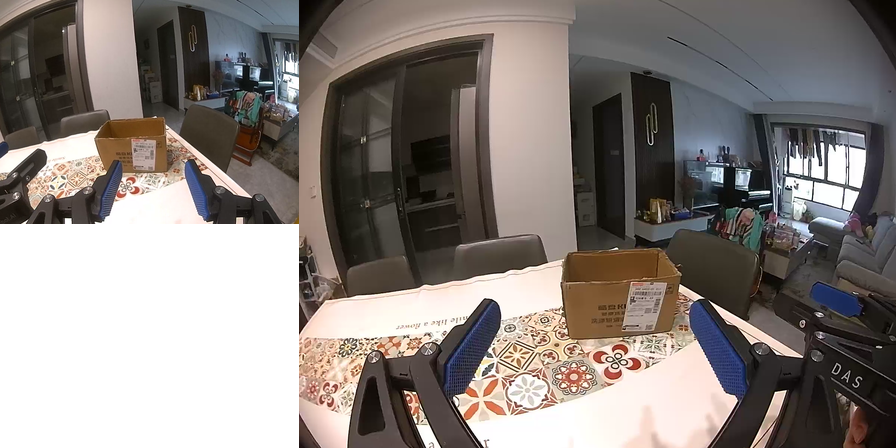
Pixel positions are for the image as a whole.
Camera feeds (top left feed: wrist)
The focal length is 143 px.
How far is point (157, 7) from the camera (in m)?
2.18
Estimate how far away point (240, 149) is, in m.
1.43
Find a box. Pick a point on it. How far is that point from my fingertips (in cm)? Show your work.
Where the fingertips would meet: at (154, 164), depth ≈ 12.9 cm
Box: at (116, 148), depth ≈ 44.6 cm
Ahead = object depth − fingertip depth = 44.6 − 12.9 = 31.7 cm
Right of the fingertips ≈ -11.8 cm
Down from the fingertips ≈ 4.0 cm
Total distance = √(ahead² + right² + down²) = √(31.7² + (-11.8)² + 4.0²) = 34.1 cm
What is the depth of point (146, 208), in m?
0.35
